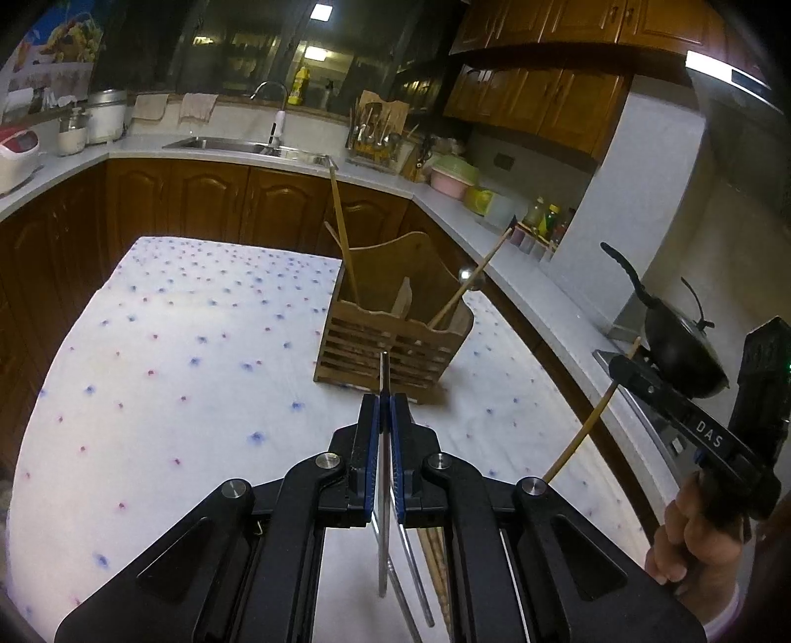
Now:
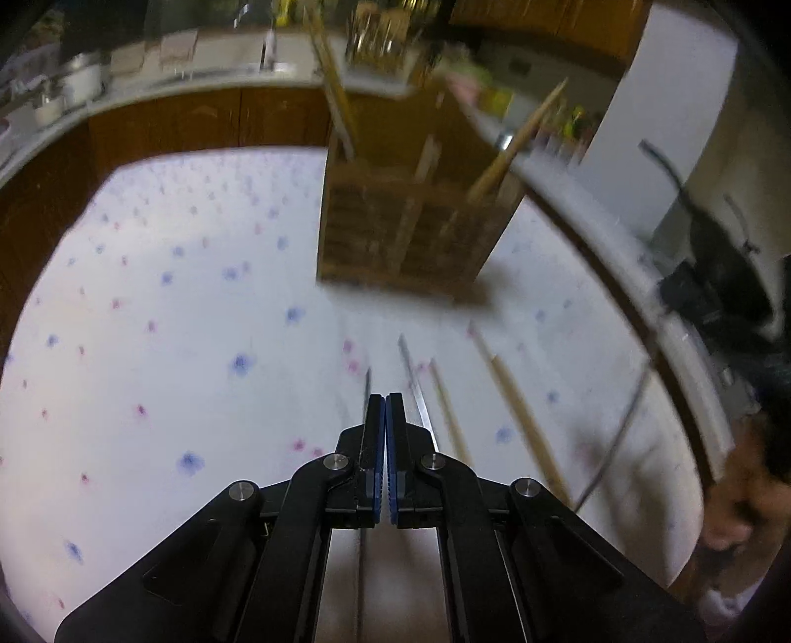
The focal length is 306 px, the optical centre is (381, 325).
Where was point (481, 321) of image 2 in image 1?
[439, 417]
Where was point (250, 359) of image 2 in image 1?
[264, 436]
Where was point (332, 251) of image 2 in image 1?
[328, 361]
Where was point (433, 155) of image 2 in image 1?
[407, 295]
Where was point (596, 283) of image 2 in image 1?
[548, 378]
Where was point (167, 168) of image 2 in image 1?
[186, 249]
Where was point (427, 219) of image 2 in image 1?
[399, 344]
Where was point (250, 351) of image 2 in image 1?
[264, 430]
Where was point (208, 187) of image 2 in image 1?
[224, 279]
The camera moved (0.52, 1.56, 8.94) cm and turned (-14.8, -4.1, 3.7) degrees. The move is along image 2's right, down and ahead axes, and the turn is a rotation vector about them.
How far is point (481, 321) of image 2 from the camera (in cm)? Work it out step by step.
In image 1: (439, 417)
Lens distortion: small
Corrected for the turn = (439, 417) rotated by (14.8, 4.1, -3.7) degrees = (462, 332)
Disparity in x = 462 - 481 = -19 px
Pixels from centre = 462 - 381 = 81 px
Depth = (focal length * move right - pixels from centre * move ahead) / disparity = (306 * 0.52 - 81 * 8.94) / (-19) = (159.12 - 724.14) / (-19) = -565.02 / (-19) = 29.7 cm
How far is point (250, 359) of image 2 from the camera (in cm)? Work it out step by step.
In image 1: (264, 436)
Lens distortion: too large to triangulate
Depth ~ 20.7 cm
